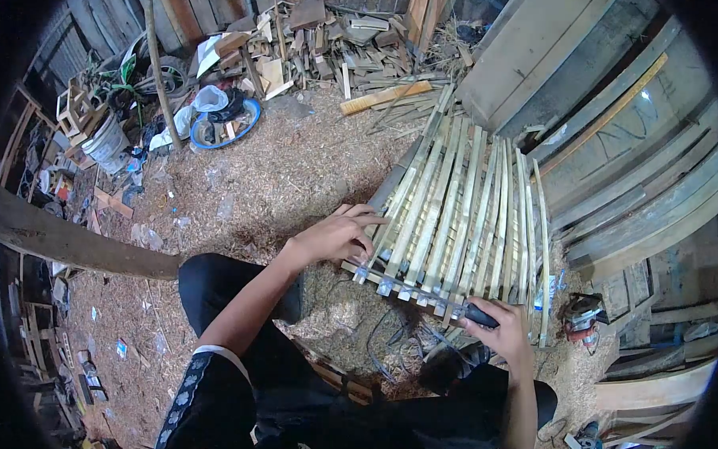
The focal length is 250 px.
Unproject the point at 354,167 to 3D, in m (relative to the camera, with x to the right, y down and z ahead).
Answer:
(-0.018, -0.229, 0.966)

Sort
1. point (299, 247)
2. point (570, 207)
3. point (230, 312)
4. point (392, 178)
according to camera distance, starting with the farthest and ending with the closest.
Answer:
point (570, 207) > point (392, 178) > point (299, 247) > point (230, 312)

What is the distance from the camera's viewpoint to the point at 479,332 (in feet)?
1.10

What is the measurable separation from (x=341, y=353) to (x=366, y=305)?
18.8 cm

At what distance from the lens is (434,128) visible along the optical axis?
604mm

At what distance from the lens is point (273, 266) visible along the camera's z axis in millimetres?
359

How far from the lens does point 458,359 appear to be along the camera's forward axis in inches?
27.08

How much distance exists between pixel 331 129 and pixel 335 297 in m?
0.72

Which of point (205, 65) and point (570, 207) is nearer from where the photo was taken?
point (570, 207)

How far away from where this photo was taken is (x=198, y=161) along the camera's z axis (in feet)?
3.35

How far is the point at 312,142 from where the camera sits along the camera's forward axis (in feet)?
3.36

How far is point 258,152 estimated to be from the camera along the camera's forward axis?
1031mm

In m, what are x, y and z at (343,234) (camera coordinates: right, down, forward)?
(-0.027, 0.016, 0.412)

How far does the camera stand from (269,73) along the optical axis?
1.07m

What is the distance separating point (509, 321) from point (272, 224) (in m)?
0.81

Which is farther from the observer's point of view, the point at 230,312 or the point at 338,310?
the point at 338,310

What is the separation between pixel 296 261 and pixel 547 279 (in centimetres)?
54.8

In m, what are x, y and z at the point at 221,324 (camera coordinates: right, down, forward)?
(-0.204, 0.147, 0.300)

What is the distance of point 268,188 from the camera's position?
94.0cm

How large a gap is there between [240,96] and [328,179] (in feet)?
2.27

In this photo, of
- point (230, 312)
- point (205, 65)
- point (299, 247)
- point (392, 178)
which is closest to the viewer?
point (230, 312)

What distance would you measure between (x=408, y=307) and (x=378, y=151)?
0.62m

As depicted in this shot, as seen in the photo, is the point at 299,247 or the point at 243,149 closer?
the point at 299,247
